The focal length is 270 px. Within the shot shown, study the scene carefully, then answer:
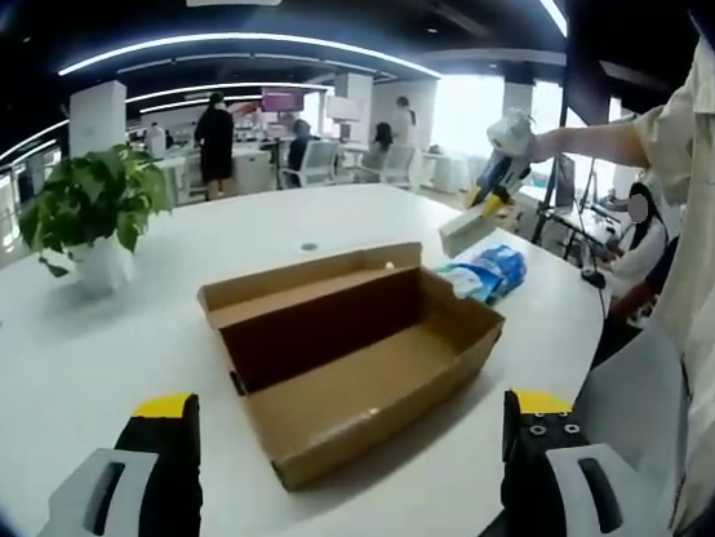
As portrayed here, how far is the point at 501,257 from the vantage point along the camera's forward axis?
0.532m

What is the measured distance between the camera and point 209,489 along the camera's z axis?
162 millimetres

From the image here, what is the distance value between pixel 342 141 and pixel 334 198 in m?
2.961

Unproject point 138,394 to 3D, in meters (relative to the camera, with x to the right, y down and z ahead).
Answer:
(-0.274, 0.156, 0.231)

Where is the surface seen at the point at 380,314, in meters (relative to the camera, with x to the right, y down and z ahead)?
(0.032, 0.064, 0.379)

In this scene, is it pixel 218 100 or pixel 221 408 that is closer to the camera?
pixel 221 408

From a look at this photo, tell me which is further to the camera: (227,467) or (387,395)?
(387,395)

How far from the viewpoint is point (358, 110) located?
348.4 centimetres

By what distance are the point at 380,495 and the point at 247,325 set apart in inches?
8.46

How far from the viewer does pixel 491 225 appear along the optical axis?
1.516 ft

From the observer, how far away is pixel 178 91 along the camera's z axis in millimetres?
4112

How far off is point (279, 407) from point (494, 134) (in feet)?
1.645

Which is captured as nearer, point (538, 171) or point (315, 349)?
point (315, 349)

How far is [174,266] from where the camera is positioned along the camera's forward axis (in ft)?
1.660

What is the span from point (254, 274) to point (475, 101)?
561.6 cm

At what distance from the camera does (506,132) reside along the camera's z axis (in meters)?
0.357

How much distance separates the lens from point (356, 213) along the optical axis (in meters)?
0.878

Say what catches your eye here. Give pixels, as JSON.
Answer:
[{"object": "otherwise bare white table", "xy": [60, 354]}]
